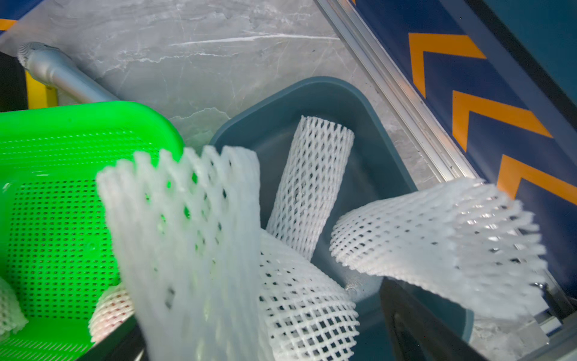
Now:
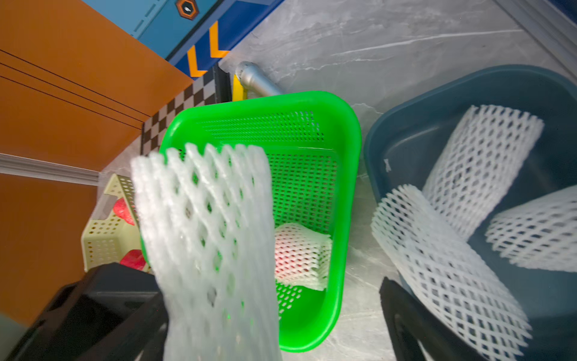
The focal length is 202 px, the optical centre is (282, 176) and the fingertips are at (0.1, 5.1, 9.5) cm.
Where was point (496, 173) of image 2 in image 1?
[324, 185]
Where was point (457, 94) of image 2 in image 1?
[289, 103]
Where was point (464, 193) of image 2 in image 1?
[303, 208]
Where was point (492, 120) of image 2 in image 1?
[316, 133]
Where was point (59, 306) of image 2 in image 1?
out of view
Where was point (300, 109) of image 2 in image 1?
[109, 126]
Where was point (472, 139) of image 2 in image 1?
[303, 152]
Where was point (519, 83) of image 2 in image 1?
[332, 95]
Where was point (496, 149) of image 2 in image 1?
[322, 161]
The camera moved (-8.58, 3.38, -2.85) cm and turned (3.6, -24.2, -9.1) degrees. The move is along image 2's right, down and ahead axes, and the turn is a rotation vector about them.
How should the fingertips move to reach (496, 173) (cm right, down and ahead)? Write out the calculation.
In image 1: (324, 185)
Lens distortion: small
Corrected for the turn = (324, 185) rotated by (-3.6, 24.2, 9.1) degrees = (425, 217)
Disparity in x = 425 - 496 = -71 px
Pixels from centre = 425 - 282 = 143 px
Depth = (focal length * move right - pixels from centre * move ahead) / disparity = (202 * (-8.58) - 143 * (-2.85)) / (-71) = (-1733.16 - (-407.55)) / (-71) = -1325.61 / (-71) = 18.7 cm
Right of the camera = (x - centre x) * depth / focal length = (496 - 282) * 18.7 / 202 = 19.8 cm
Down from the camera = (y - centre y) * depth / focal length = (173 - 176) * 18.7 / 202 = -0.3 cm
Offset = (right, down, depth) - fingertips = (19.8, -0.3, 18.7) - (0.1, 5.1, 9.5) = (19.7, -5.4, 9.2) cm
If I closed now, would that point be between the fingertips? no
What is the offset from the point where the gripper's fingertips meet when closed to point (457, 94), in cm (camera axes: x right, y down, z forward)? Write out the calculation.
In image 1: (289, 103)
Lens distortion: small
Corrected for the turn = (289, 103) rotated by (-3.6, 24.2, 9.1) degrees = (392, 119)
Disparity in x = 392 - 457 = -65 px
Pixels from centre = 392 - 282 = 110 px
Depth = (focal length * move right - pixels from centre * move ahead) / disparity = (202 * (-8.58) - 110 * (-2.85)) / (-65) = (-1733.16 - (-313.5)) / (-65) = -1419.66 / (-65) = 21.8 cm
Right of the camera ≈ 18.9 cm
Down from the camera ≈ -8.2 cm
Offset = (right, down, depth) - fingertips = (18.9, -8.2, 21.8) - (0.1, 5.1, 9.5) = (18.8, -13.3, 12.3) cm
If I closed now, would that point be between the fingertips? no
